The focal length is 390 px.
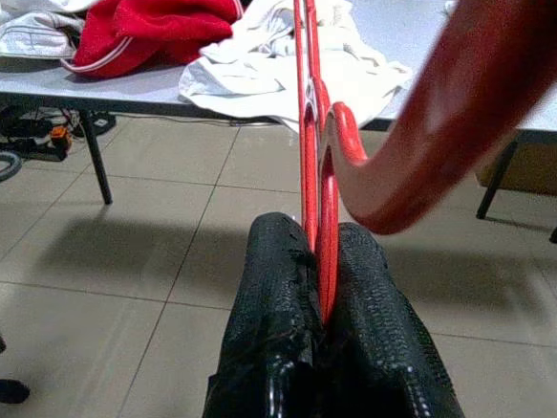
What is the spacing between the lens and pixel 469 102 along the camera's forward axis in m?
0.04

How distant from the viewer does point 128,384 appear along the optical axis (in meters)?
0.91

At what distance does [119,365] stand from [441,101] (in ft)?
3.47

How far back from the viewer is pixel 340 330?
61 mm

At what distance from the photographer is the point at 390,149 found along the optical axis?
57mm

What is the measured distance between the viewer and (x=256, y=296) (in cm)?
6.4

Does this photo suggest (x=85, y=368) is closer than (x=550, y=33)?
No

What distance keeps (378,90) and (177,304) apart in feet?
2.81

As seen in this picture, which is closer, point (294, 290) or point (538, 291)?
point (294, 290)

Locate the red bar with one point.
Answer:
(310, 118)

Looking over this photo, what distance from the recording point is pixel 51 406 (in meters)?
0.87

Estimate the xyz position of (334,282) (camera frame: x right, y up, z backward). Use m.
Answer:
(0.010, -0.013, -0.068)

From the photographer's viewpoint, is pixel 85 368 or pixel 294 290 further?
pixel 85 368

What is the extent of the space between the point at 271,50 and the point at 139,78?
0.18 m

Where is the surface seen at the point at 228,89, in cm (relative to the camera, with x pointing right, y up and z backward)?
(-5.4, 12.9, -41.4)

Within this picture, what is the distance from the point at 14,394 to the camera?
866 millimetres

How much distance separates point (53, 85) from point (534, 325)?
48.44 inches

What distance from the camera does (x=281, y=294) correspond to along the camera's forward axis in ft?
0.20
